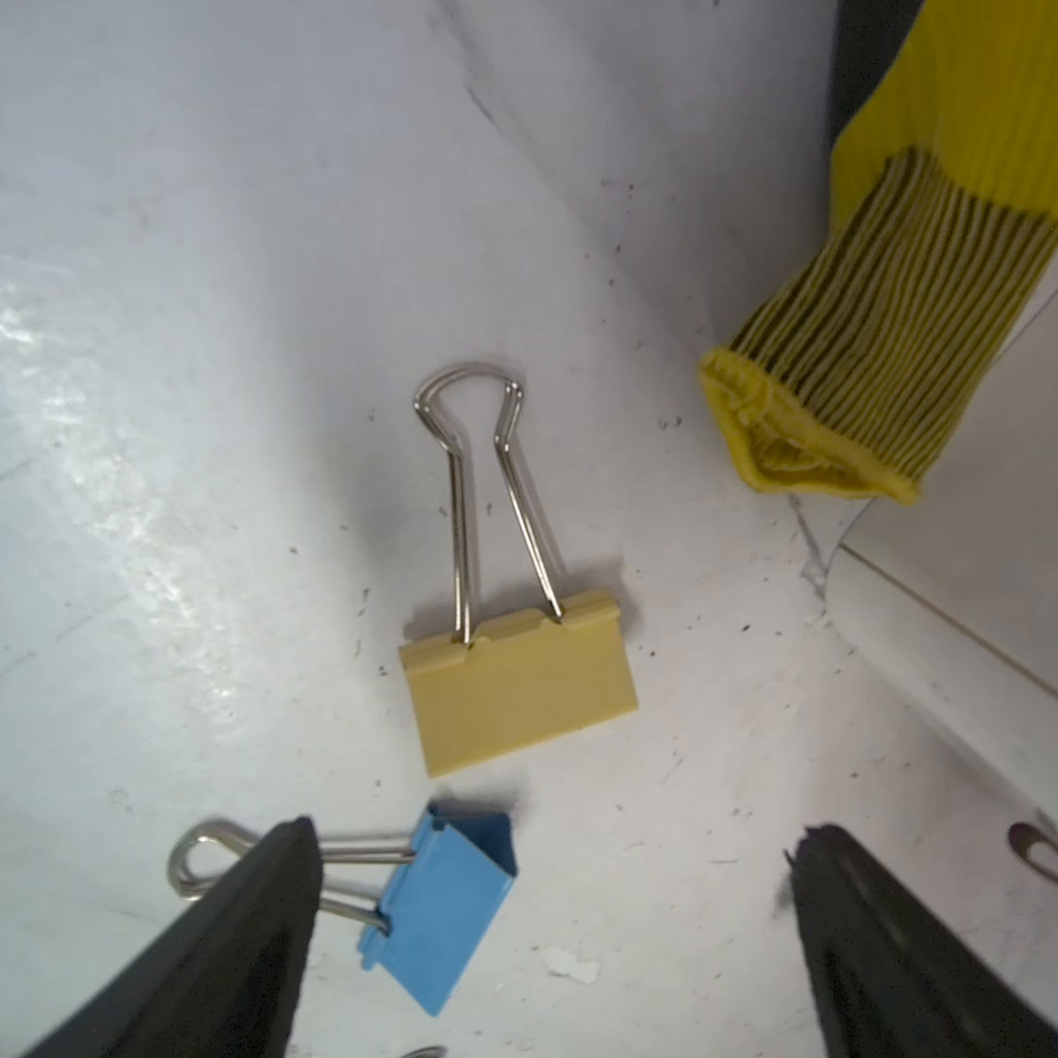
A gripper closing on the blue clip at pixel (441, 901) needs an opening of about 2.9 cm.
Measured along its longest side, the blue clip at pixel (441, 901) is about 5.0 cm.
